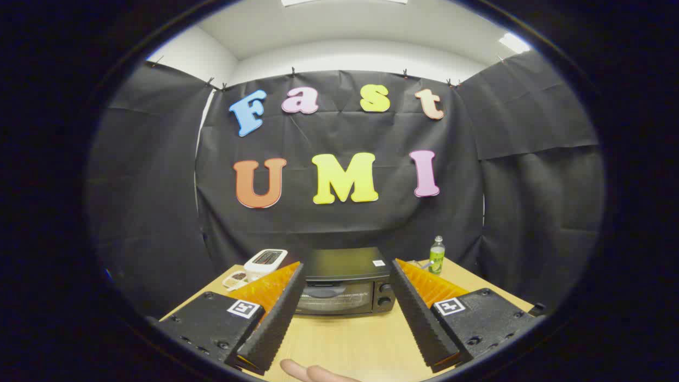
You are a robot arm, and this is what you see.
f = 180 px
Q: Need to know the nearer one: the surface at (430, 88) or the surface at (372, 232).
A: surface at (372, 232)
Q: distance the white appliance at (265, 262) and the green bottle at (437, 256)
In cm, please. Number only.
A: 62.7
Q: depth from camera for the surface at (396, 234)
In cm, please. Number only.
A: 90.4
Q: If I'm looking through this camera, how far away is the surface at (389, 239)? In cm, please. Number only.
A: 89.8
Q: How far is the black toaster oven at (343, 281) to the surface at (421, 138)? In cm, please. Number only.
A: 103.5
